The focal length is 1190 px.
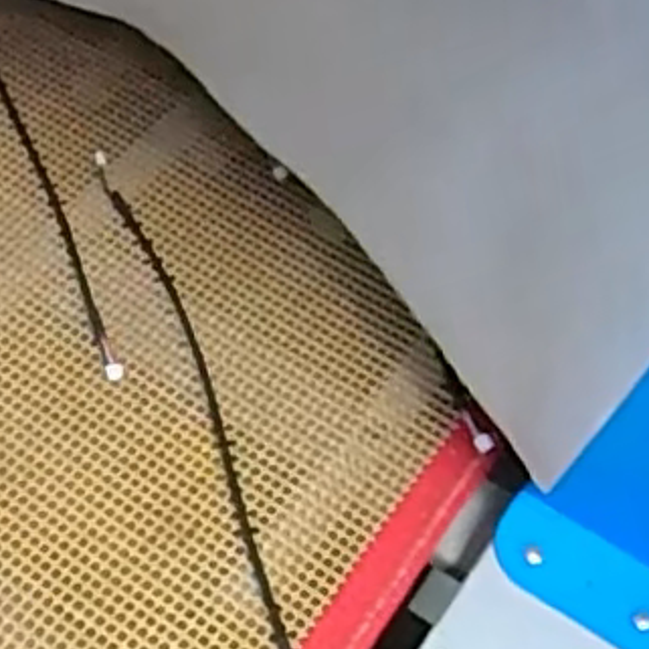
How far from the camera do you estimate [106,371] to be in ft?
1.590

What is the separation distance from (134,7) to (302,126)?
9.3 cm

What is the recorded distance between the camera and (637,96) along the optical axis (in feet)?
1.100

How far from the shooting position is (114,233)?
0.528 metres

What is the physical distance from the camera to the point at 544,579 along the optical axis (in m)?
0.438

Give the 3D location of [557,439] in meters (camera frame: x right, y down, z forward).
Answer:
(0.081, 0.041, 0.424)

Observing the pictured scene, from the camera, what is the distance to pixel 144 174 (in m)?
0.553

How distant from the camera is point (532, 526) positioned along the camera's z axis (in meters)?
0.448

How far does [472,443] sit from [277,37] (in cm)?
17.4

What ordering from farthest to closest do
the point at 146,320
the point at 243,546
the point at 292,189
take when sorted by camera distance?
the point at 292,189, the point at 146,320, the point at 243,546

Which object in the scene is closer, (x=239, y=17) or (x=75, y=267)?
(x=239, y=17)

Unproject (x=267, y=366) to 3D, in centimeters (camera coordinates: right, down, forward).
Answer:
(-2.4, 1.8, 50.1)

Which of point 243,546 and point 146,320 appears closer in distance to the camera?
point 243,546

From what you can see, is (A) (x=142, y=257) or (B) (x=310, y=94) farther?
(A) (x=142, y=257)

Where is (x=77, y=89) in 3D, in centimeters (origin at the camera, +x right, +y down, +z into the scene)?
(-11.9, -11.3, 58.2)

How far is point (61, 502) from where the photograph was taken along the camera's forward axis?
453 mm

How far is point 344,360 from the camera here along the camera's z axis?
1.666 ft

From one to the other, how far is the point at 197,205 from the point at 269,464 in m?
0.138

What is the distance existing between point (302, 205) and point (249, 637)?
22.1cm

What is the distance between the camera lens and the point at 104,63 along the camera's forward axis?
59.4 cm

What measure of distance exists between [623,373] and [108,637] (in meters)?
0.201

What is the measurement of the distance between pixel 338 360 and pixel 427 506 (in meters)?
0.078

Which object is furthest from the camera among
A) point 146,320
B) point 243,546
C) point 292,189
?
point 292,189
